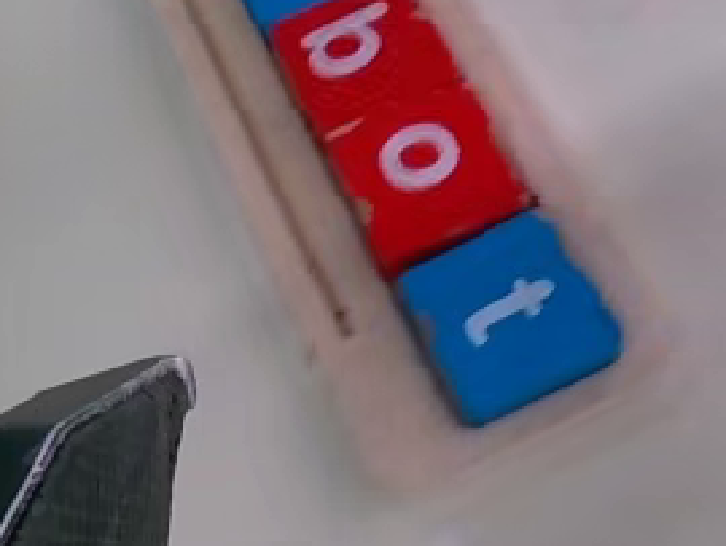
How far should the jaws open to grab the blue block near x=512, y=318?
Approximately 0.032 metres.
